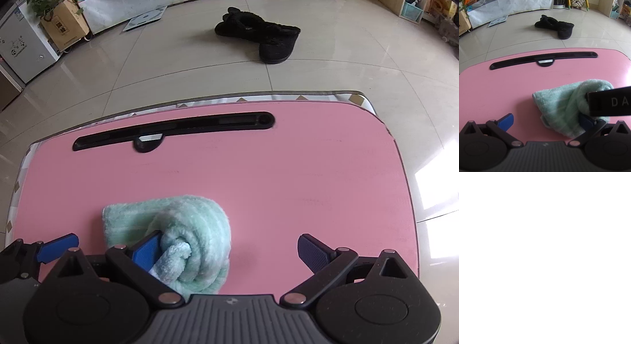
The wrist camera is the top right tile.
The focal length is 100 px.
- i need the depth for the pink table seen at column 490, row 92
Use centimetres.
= 19.3
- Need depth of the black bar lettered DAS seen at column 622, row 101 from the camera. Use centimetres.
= 6.7
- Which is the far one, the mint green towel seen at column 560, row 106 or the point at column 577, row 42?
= point at column 577, row 42
